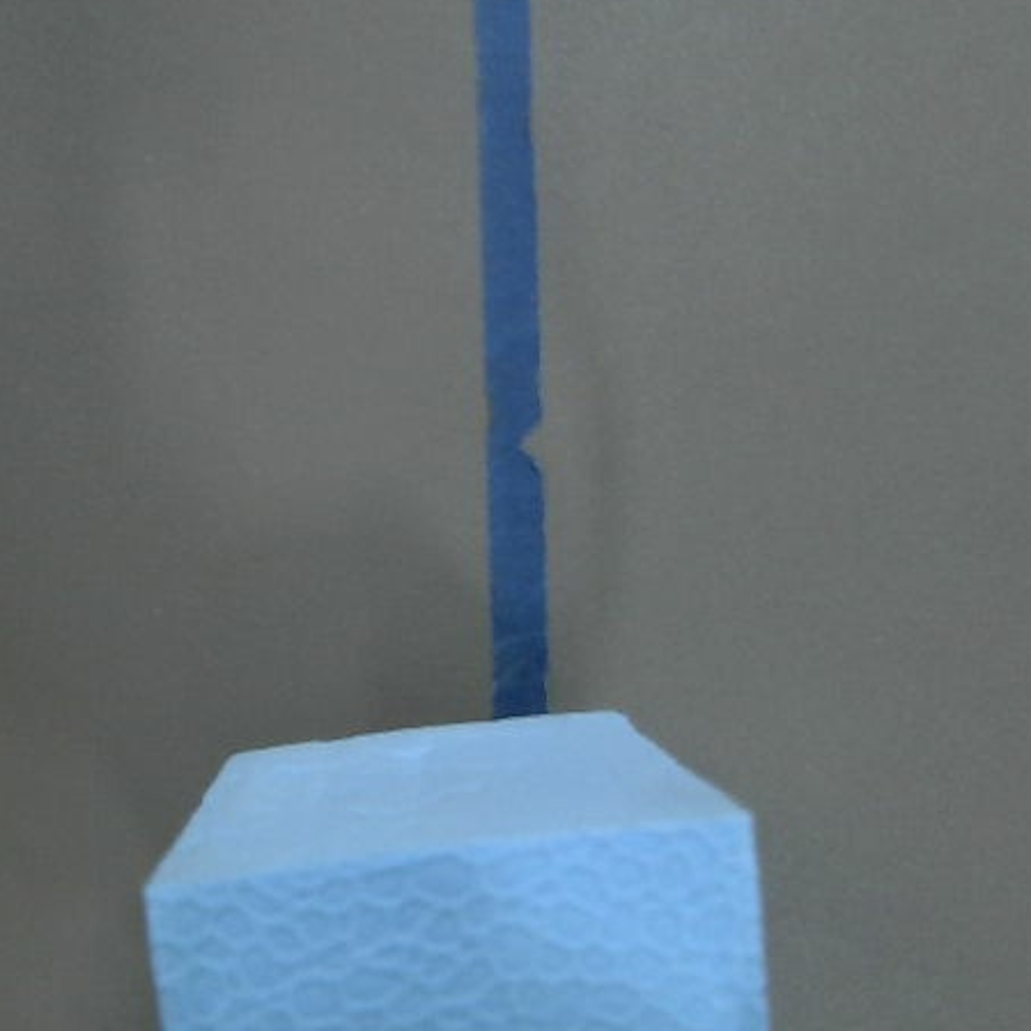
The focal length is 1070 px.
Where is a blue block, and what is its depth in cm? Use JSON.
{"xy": [524, 871], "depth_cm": 9.7}
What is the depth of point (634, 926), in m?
0.098
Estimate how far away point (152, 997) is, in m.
0.187
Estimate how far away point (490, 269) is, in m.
0.188
